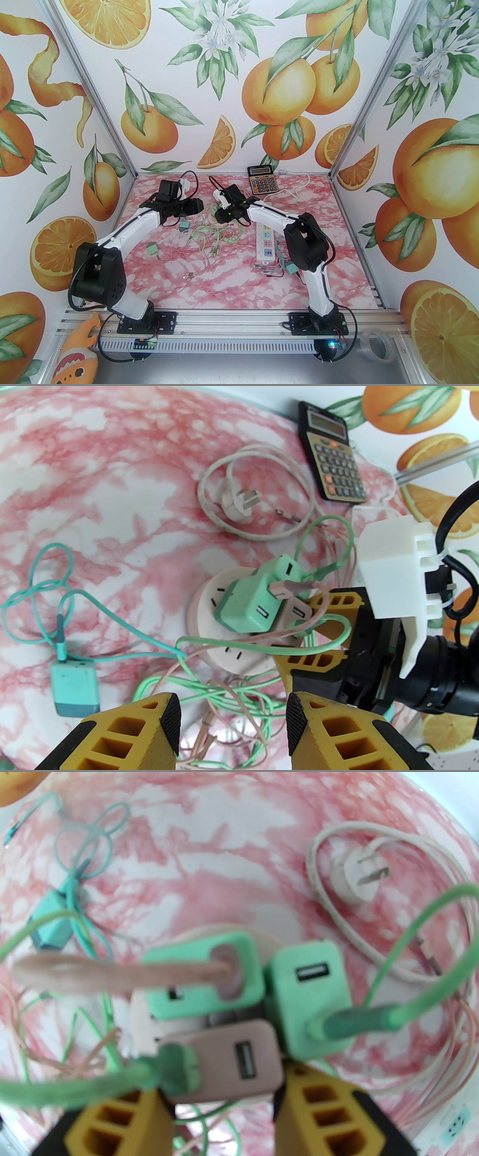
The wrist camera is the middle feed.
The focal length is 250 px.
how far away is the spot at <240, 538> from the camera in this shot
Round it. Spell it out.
eleven inches

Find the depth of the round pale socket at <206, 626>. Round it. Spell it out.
eight inches

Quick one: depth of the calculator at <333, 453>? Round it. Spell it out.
fifteen inches

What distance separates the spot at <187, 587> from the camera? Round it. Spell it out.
nine inches

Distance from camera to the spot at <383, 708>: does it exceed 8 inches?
no

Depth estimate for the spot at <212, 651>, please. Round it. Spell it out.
eight inches

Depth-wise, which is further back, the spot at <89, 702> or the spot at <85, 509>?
the spot at <85, 509>

